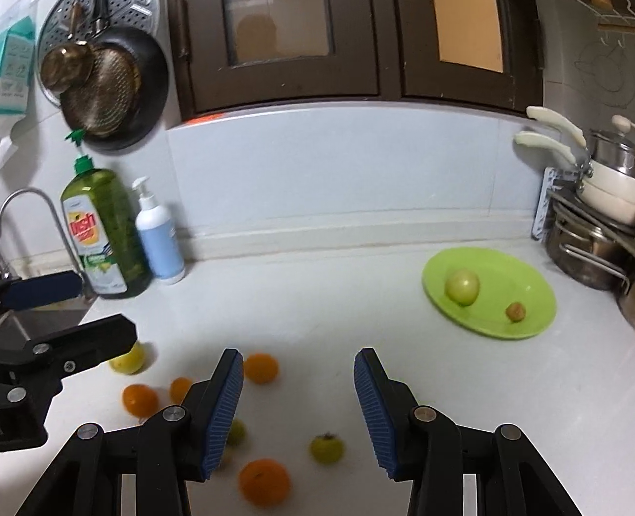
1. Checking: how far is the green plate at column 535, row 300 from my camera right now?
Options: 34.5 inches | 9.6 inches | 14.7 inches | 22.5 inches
14.7 inches
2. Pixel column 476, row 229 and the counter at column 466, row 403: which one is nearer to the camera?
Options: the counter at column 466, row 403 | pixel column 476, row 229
the counter at column 466, row 403
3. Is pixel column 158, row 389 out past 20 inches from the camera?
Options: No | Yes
No
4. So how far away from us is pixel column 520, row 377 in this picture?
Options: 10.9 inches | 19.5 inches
10.9 inches
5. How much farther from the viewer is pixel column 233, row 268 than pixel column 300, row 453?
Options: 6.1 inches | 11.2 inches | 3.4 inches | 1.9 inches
11.2 inches
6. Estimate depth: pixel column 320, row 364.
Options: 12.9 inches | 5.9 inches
12.9 inches
